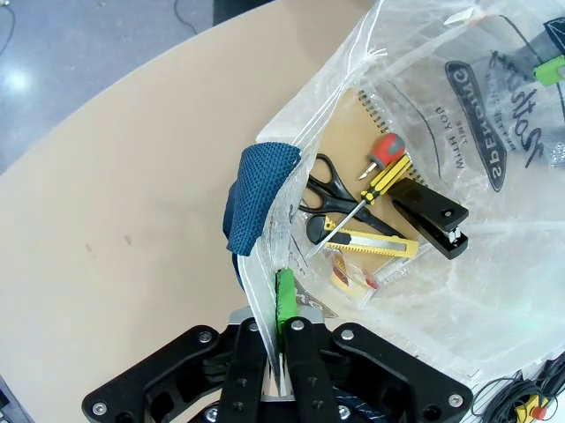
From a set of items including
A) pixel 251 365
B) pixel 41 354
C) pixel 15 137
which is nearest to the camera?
pixel 251 365

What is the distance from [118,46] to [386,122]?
1.379 m

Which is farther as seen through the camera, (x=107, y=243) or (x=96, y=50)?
(x=96, y=50)

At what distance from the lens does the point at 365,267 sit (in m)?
0.362

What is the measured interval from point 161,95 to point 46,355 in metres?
0.406

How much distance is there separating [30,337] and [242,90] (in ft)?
1.529

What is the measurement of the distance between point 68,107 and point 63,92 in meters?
0.090

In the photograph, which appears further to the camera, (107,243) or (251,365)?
(107,243)

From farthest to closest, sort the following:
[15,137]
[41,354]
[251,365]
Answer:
[15,137] → [41,354] → [251,365]

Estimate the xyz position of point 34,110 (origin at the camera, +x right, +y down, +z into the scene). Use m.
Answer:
(-1.129, -0.507, 1.142)

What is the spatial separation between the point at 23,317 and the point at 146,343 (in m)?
0.200

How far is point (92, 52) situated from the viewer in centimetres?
118.2

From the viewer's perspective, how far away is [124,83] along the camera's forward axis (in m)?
0.374

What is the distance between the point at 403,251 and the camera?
348 mm

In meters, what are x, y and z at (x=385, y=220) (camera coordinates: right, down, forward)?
(0.131, 0.003, 0.367)

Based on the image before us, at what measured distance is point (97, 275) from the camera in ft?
1.206

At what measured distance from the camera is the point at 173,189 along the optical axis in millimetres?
382

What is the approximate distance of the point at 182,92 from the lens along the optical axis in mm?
384

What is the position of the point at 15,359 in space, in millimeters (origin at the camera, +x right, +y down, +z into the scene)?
(-400, 218, 339)

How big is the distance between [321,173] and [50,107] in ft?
4.668

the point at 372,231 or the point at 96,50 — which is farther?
the point at 96,50

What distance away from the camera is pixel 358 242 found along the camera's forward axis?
347mm

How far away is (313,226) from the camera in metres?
0.350
